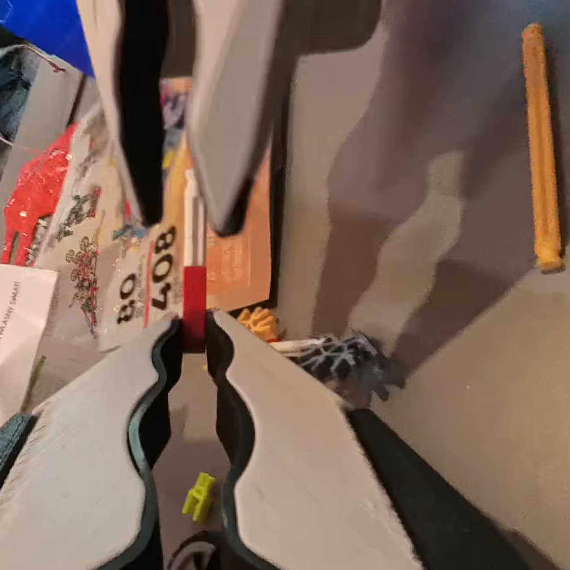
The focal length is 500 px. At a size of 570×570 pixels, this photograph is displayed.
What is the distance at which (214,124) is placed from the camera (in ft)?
0.390

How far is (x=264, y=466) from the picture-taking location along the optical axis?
0.261 ft

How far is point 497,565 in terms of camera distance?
2.69 inches

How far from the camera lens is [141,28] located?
0.138 metres

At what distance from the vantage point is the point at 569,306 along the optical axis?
0.157 metres

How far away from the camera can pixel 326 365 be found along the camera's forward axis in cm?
17.5

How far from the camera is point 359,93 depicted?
247mm
